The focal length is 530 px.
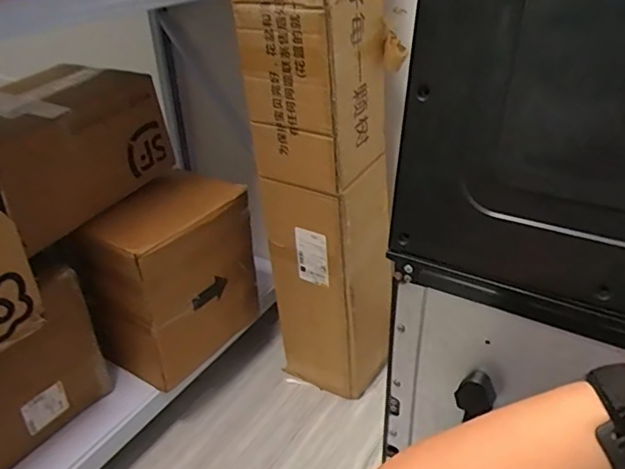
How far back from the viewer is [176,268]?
105.3cm

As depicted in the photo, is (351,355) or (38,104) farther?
(351,355)

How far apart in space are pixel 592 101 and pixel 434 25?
0.390ft

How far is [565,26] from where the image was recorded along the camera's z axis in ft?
1.09

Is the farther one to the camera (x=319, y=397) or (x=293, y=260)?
(x=319, y=397)

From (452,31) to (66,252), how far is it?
887mm

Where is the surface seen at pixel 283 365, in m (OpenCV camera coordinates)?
(-0.079, 0.348, 1.416)

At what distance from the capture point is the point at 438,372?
486 mm

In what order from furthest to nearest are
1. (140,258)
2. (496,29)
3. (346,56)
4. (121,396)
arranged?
(121,396), (140,258), (346,56), (496,29)

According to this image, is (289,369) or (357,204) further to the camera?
(289,369)

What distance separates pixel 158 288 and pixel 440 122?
0.77 meters

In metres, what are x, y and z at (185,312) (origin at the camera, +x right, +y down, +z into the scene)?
(-0.268, 0.164, 1.120)

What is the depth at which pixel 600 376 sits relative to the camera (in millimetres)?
297

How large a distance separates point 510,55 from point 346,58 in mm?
565

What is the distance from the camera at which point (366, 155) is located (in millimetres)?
1037

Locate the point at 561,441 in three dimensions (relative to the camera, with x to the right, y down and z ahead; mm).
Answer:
(130, 108, 278)

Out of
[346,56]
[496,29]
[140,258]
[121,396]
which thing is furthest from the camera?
[121,396]

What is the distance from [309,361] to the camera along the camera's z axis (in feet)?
4.34

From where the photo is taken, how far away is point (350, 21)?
2.854ft

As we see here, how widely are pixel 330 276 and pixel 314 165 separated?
0.24 meters

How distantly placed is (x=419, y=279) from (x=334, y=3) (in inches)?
20.72

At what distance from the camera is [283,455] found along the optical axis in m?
1.20

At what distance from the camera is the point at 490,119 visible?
379 millimetres
